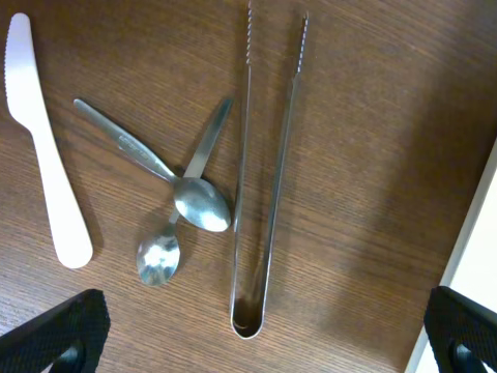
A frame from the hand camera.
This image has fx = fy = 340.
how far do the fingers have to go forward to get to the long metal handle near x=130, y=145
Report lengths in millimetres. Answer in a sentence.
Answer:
The fingertips would draw even with the long metal handle near x=130, y=145 after a forward move of 146mm.
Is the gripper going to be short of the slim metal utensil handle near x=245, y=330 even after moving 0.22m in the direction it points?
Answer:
No.
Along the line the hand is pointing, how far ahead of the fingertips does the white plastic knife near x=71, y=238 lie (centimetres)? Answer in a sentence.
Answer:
The approach depth from the fingertips to the white plastic knife near x=71, y=238 is about 10.6cm.
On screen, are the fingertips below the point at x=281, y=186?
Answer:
Yes.
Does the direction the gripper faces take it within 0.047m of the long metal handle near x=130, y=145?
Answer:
No.
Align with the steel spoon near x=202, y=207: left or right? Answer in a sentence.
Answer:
To bring the tool in line with the steel spoon near x=202, y=207, nudge it left.
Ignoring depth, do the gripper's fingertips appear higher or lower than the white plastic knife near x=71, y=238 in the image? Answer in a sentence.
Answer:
The gripper's fingertips are lower in the image.
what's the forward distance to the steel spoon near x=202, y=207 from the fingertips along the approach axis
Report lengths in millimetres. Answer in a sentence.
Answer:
Projected onto the approach axis, the distance from the fingertips to the steel spoon near x=202, y=207 comes to 126mm.
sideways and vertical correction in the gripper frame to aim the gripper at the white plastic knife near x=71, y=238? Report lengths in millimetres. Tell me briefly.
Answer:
Move the gripper 126mm left and 51mm down.
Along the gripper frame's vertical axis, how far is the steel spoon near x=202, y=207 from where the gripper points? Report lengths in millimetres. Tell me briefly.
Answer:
You'd move 40mm down.
